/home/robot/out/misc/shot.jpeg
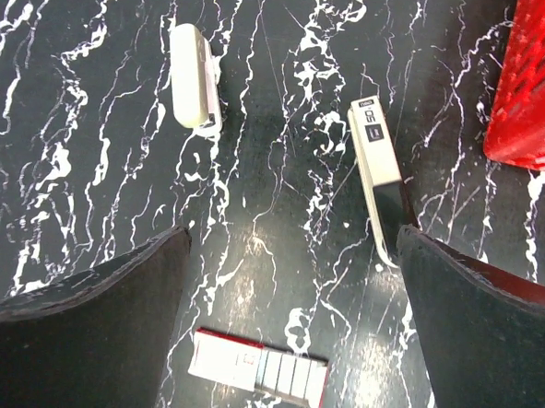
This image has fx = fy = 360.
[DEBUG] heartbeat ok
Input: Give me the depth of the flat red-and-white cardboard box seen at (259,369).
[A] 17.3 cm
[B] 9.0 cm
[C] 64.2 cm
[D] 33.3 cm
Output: [D] 33.3 cm
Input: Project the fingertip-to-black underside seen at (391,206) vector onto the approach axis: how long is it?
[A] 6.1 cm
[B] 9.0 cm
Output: [B] 9.0 cm
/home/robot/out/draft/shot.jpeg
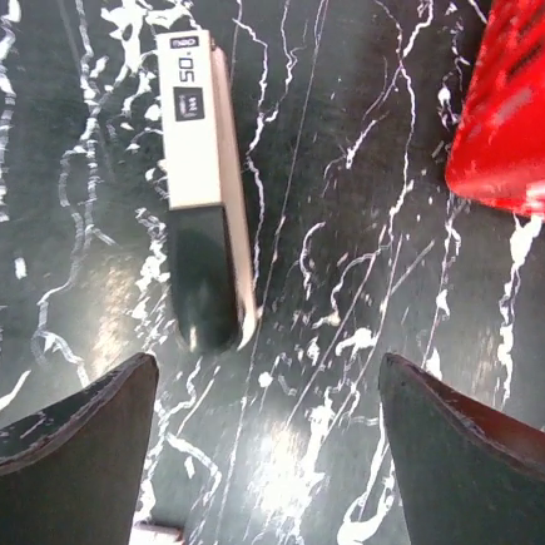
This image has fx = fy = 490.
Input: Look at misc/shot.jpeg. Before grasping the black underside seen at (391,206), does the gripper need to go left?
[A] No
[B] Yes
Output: [A] No
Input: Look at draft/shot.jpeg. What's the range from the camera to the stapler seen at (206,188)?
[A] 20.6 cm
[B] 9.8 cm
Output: [A] 20.6 cm
